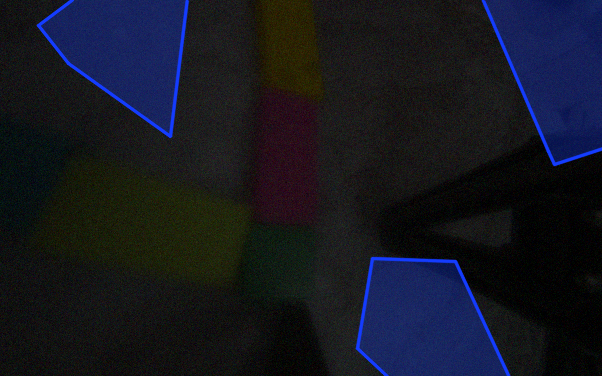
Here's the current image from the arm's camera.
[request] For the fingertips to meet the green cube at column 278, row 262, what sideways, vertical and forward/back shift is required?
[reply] 0.7 centimeters to the left, 2.6 centimeters up and 0.2 centimeters forward
